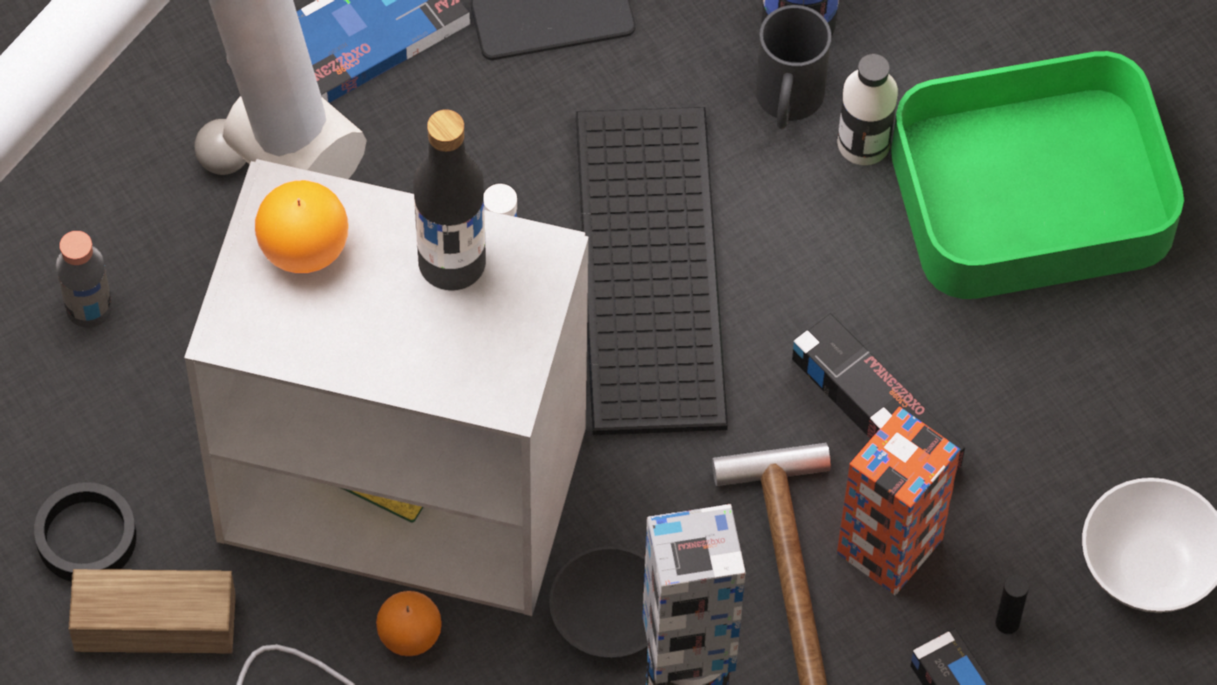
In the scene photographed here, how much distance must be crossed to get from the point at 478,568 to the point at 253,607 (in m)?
0.215

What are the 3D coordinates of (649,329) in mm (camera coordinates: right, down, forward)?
(40, -12, 3953)

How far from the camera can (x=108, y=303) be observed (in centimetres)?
395.5

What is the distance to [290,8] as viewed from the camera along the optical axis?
359.2 cm

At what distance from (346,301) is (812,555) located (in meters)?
0.573

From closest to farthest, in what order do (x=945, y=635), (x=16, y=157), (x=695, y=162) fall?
(x=16, y=157) < (x=945, y=635) < (x=695, y=162)

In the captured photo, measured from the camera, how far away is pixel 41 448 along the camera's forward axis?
3.905 meters

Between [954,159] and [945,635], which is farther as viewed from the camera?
[954,159]

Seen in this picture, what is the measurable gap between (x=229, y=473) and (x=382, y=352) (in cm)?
33.3

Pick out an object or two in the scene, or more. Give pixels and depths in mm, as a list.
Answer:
- mug (792, 63): 3995 mm
- bowl (601, 601): 3832 mm

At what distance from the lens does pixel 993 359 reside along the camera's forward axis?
3.962 metres

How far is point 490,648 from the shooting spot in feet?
12.508

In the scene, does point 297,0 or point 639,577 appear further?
point 297,0

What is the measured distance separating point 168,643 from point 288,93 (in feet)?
1.735

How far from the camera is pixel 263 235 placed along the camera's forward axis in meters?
3.522

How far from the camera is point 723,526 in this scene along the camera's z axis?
3403 millimetres

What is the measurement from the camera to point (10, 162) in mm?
3405

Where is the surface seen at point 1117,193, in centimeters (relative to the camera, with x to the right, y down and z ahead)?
(50.6, -14.8, 404.7)
